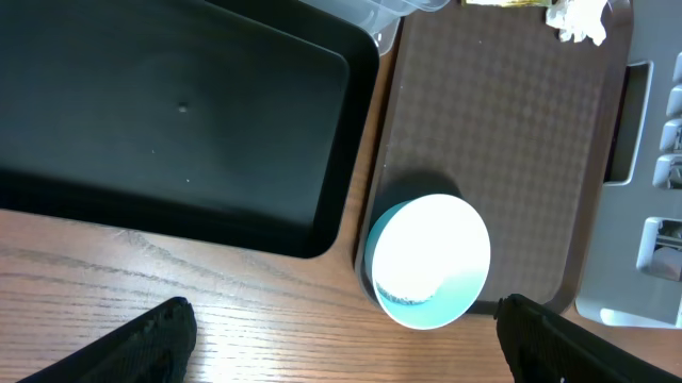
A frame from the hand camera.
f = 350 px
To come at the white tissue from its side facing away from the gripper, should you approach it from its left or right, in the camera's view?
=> Right.
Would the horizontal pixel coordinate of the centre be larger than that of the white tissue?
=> No.
